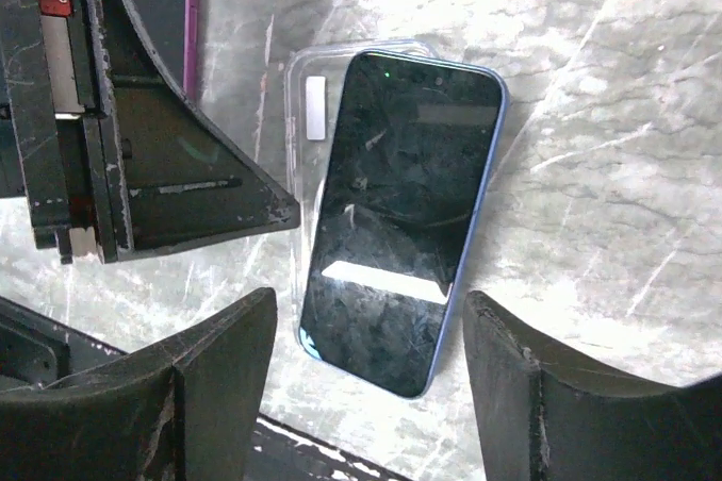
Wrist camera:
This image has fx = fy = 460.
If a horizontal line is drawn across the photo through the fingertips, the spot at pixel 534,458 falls below it.
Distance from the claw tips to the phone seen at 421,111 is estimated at 85 millimetres.
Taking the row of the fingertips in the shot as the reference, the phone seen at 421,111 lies above it.
